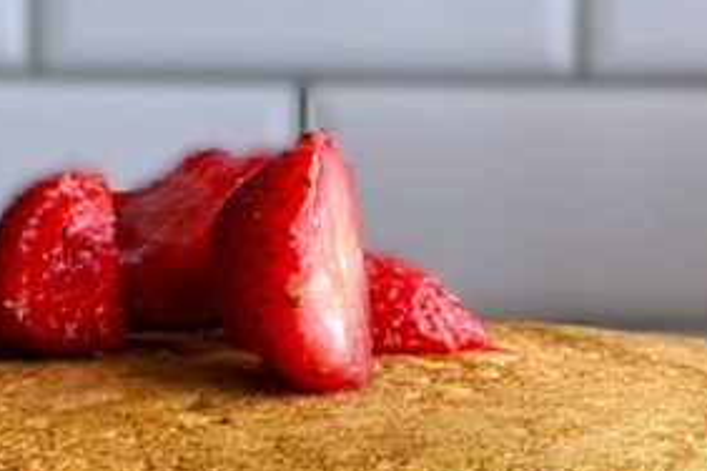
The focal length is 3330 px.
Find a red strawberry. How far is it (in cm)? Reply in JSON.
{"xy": [297, 266], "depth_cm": 48.3}
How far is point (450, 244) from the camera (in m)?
0.785
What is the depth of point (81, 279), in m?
0.510
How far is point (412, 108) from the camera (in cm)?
78.1
